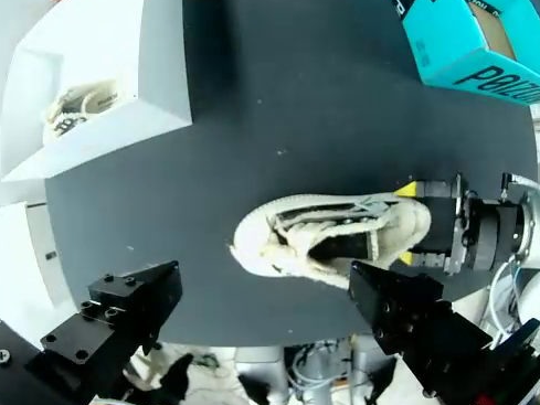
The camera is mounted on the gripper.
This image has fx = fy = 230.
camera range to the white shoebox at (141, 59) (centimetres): 17.0
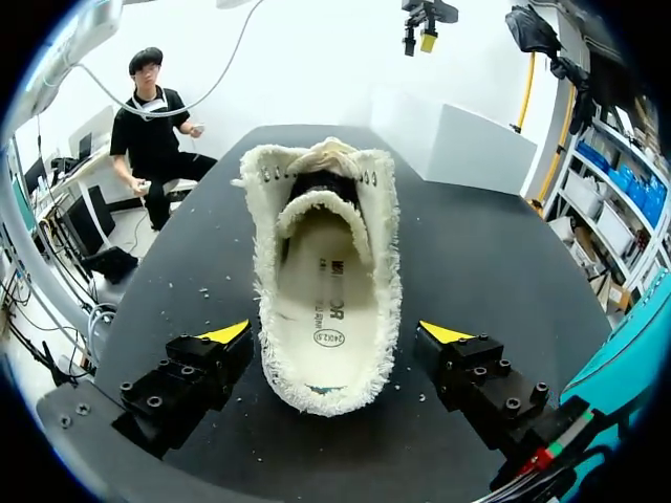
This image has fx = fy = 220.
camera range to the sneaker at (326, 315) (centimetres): 12.7
